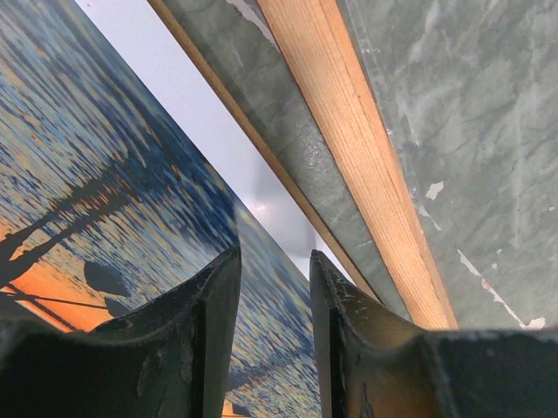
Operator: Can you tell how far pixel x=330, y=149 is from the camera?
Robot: ~13.5 cm
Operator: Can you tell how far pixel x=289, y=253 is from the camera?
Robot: ~15.8 cm
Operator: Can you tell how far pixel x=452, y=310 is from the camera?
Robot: ~19.4 cm
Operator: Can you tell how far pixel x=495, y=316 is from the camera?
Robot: ~20.1 cm
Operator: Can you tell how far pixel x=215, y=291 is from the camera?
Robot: ~10.3 cm
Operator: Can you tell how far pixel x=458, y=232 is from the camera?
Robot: ~16.6 cm
